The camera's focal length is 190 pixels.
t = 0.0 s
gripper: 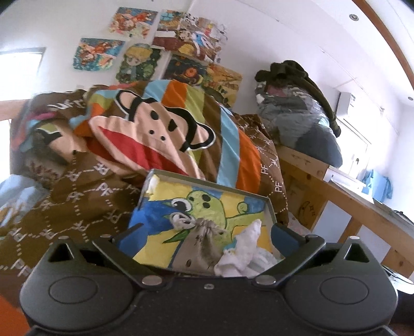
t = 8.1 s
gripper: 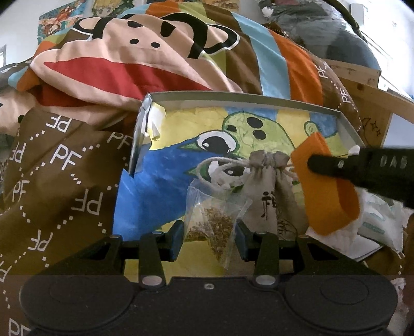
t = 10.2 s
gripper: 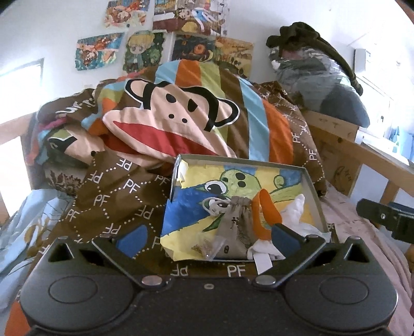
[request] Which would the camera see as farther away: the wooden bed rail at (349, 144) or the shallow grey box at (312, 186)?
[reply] That's the wooden bed rail.
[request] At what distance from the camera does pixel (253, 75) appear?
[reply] It's roughly 45.6 inches from the lens.
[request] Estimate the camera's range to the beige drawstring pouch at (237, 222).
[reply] 14.4 inches.
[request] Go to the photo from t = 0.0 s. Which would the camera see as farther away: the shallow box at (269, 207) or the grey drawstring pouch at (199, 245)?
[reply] Looks like the shallow box.
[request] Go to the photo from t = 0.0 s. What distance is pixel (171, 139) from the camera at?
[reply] 21.0 inches, roughly.
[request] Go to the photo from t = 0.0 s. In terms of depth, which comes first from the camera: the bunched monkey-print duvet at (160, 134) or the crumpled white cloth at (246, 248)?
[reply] The nearer one is the crumpled white cloth.
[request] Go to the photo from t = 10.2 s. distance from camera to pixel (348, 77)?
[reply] Around 33.0 inches.
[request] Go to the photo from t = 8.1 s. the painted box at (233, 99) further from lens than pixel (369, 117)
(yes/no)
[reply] No
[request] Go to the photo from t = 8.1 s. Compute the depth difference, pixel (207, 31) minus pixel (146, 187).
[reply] About 3.8 inches.
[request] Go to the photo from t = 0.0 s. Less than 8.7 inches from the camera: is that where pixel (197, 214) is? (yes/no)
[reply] No
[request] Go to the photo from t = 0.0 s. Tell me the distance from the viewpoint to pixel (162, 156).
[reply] I'd estimate 20.0 inches.
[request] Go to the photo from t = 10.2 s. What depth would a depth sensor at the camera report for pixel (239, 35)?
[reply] It's 40.6 inches away.
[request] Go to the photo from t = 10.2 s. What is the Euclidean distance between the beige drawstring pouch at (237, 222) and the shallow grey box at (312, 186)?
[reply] Estimated: 10.1 inches.
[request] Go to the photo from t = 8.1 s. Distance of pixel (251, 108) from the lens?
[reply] Looks like 11.4 inches.
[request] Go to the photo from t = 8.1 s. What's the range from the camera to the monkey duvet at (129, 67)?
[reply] 9.3 inches from the camera.
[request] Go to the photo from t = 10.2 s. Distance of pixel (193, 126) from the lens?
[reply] About 19.1 inches from the camera.
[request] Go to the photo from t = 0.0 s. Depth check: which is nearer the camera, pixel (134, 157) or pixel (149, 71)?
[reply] Closer: pixel (134, 157)
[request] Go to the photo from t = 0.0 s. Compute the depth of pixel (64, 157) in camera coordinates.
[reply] Around 15.3 inches.
